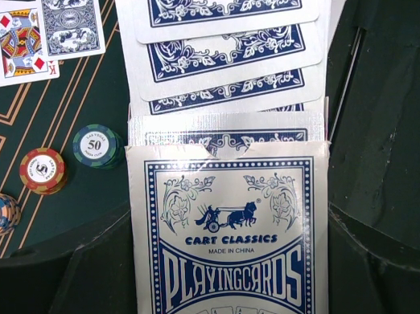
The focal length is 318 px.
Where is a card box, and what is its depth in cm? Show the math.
Location: (231, 267)
Opposite edges: (134, 245), (326, 245)
Span in the image = 326 - 134 = 192 px
True span ≈ 6.2 cm
Distance from the camera = focal length · true span / span in the image = 318 · 6.2 / 192 = 10.3 cm
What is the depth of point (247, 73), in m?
0.104
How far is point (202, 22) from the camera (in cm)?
10.4
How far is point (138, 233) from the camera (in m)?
0.102
